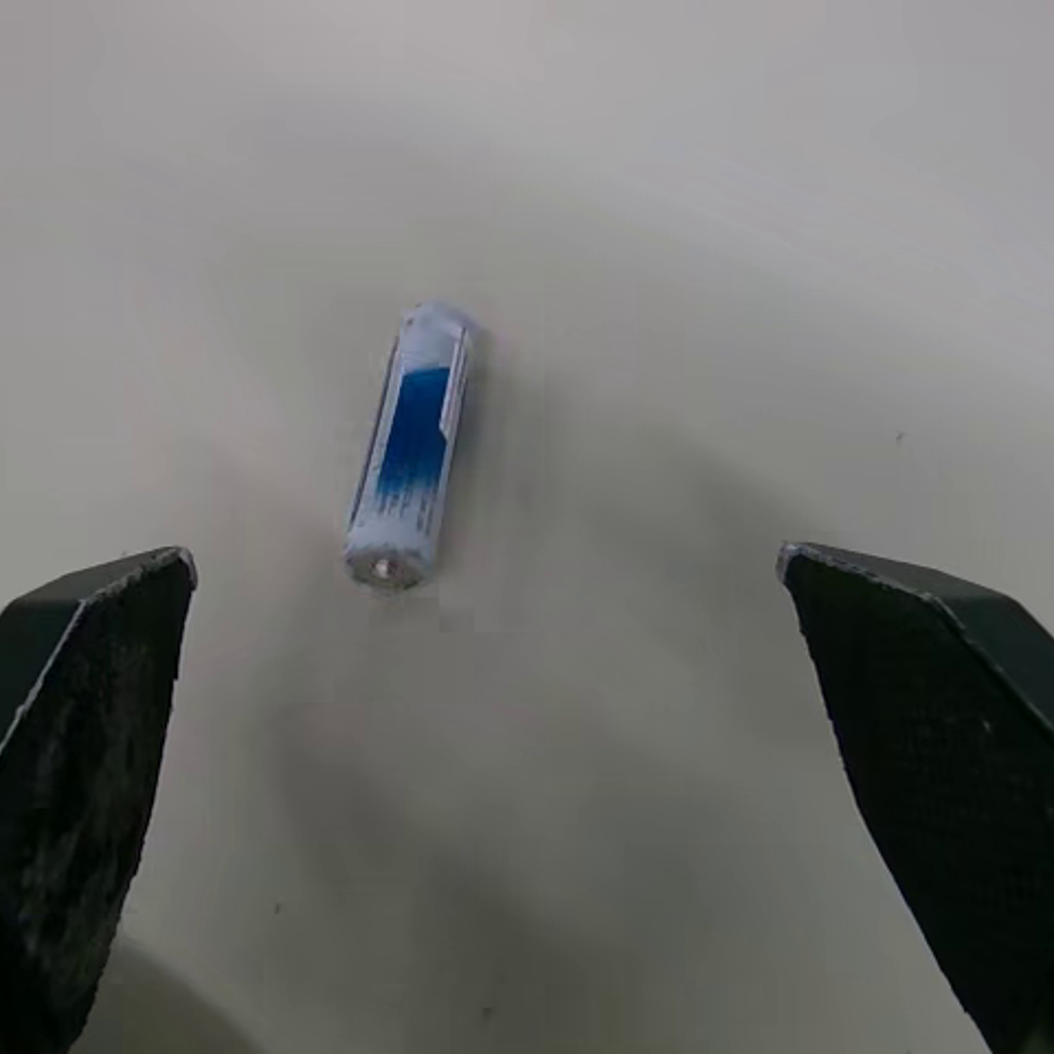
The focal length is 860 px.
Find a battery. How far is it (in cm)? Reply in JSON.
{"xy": [396, 514], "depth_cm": 12.1}
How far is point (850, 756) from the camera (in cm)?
8.5
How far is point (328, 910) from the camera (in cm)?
10.3
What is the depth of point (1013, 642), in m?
0.067
